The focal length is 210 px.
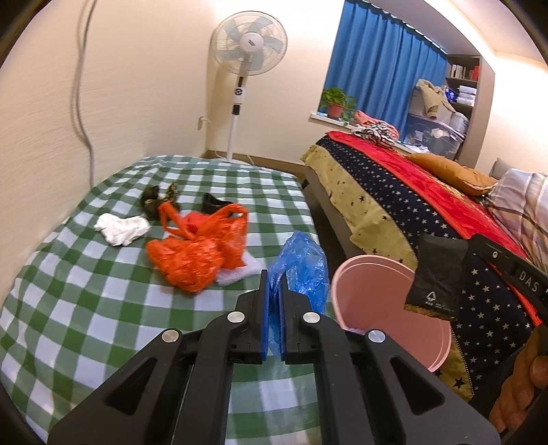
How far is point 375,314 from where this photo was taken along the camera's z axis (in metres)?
0.41

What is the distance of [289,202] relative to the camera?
17.74 inches

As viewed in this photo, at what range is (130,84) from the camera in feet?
1.15

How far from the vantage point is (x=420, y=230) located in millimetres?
376

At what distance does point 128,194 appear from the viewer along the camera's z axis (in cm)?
35.0

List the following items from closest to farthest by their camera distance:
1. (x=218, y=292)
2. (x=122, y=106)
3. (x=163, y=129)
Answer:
1. (x=218, y=292)
2. (x=122, y=106)
3. (x=163, y=129)

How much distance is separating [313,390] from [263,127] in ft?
5.17

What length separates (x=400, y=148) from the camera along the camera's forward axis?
1.58 m

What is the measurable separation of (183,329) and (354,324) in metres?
0.41

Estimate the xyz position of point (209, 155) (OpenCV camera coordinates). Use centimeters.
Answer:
(-48.2, -51.2, 147.4)

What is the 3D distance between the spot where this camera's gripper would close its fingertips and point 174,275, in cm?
13.1

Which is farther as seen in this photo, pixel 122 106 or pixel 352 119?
pixel 352 119

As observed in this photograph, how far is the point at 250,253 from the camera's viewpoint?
30.3 cm

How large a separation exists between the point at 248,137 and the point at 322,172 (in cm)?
77.4

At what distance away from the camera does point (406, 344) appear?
1.065 feet

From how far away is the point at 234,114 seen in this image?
1201 millimetres

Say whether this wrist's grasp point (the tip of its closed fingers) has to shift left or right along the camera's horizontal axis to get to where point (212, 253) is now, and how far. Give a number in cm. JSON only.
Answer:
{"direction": "left", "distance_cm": 6.9}

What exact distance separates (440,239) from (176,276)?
0.29m

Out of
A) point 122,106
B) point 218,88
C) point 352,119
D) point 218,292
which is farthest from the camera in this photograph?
point 352,119

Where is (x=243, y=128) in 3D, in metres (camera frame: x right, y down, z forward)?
(-0.223, -0.705, 1.439)

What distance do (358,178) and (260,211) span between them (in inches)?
17.07

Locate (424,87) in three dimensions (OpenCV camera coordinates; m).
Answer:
(1.665, -1.513, 1.514)

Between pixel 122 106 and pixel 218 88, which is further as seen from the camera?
pixel 218 88

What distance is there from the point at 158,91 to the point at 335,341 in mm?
765

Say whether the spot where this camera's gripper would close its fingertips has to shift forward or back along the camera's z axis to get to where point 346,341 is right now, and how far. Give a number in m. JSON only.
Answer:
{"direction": "back", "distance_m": 0.068}

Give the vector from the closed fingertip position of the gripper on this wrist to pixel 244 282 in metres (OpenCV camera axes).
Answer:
(-0.036, 0.039, 0.126)

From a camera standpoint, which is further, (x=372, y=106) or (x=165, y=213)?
(x=372, y=106)
